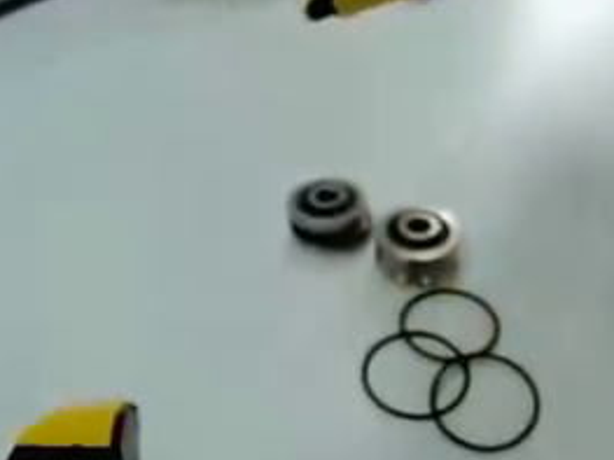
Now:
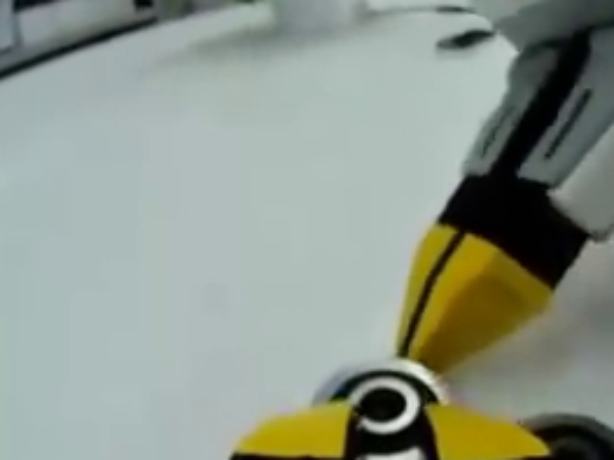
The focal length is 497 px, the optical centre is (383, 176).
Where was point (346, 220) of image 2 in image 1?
[315, 114]
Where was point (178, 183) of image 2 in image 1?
[195, 90]
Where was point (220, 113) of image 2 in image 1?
[221, 41]
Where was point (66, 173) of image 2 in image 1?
[102, 86]
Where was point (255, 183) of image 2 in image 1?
[252, 90]
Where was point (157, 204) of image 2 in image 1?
[181, 104]
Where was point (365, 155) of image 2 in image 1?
[331, 74]
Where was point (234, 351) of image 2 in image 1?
[242, 182]
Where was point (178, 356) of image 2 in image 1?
[207, 186]
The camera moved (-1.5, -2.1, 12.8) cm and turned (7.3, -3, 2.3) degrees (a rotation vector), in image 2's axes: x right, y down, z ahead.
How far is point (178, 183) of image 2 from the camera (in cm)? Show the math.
Same point in image 1: (195, 90)
Lens distortion: too large to triangulate
Depth by eye ≈ 30.4 cm
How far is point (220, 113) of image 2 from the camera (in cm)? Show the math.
Same point in image 1: (221, 41)
Lens distortion: too large to triangulate
Depth by eye ≈ 42.8 cm
